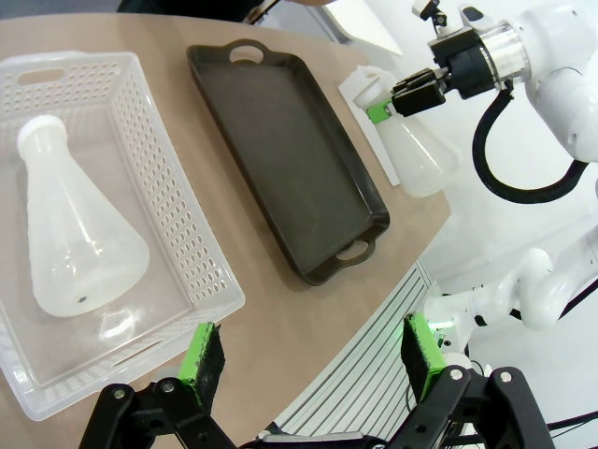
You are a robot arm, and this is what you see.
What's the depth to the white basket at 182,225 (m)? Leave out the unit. 0.312
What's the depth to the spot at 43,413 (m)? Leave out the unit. 0.150
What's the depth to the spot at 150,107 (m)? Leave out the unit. 0.294
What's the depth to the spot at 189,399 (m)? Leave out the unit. 0.088
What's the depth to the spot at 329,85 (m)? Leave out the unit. 0.720
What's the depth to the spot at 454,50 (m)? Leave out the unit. 0.340
